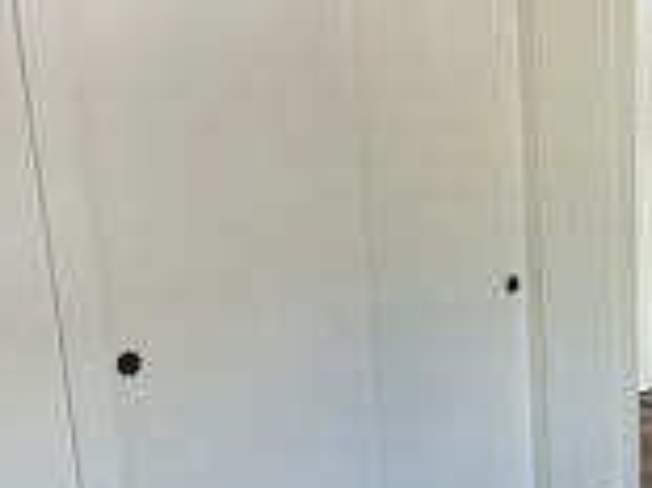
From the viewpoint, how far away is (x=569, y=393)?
3141 mm

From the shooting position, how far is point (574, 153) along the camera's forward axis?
119 inches

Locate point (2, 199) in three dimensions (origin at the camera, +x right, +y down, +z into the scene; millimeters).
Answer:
(-591, -79, 2237)

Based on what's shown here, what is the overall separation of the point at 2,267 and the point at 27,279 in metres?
0.05

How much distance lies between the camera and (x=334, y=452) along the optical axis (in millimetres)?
2775

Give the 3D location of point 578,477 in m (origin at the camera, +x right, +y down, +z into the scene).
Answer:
(0.81, 0.74, 3.20)

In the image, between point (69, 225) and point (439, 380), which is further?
point (439, 380)

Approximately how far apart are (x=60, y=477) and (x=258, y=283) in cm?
61

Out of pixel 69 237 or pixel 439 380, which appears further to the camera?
pixel 439 380

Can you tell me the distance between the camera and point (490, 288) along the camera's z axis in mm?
3038

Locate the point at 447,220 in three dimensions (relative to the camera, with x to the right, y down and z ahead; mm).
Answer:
(360, -63, 2941)

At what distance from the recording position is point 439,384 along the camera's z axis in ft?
9.84

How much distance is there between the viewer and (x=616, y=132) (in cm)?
311

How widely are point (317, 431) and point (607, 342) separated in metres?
1.02

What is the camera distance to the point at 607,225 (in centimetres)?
315

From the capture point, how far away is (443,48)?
2.87 meters

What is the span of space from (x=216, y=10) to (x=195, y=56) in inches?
4.5

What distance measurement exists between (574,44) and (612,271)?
706mm

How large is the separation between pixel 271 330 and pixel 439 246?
57 centimetres

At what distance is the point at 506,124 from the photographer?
2989 mm

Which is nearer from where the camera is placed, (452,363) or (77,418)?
(77,418)
